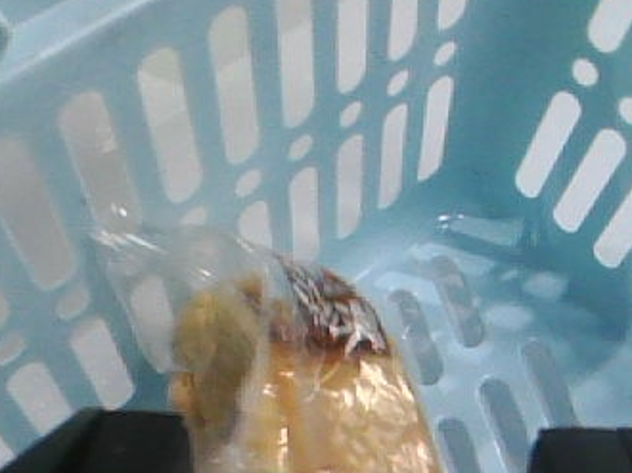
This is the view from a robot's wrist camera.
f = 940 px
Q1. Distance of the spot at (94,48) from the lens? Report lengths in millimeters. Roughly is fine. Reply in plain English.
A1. I'd say 192 mm.

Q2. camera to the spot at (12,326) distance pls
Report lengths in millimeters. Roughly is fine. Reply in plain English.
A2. The depth is 233 mm.

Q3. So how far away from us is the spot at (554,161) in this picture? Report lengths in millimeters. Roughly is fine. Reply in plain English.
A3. It's about 320 mm away.

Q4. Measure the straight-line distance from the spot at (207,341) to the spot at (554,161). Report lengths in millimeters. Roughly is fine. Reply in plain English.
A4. roughly 139 mm

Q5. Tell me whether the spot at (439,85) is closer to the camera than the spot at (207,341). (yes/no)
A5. No.

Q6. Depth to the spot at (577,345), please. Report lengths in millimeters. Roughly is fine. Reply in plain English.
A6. Maybe 336 mm.

